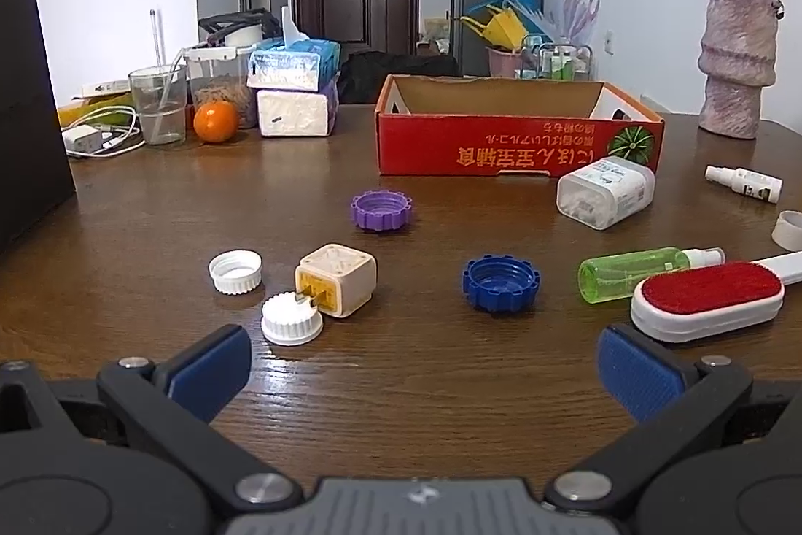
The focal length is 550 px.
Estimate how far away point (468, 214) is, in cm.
52.1
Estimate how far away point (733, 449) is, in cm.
6.1
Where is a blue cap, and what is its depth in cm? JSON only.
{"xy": [501, 284], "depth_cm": 39.6}
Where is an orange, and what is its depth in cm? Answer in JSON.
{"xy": [215, 120], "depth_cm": 70.3}
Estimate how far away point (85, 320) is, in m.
0.341
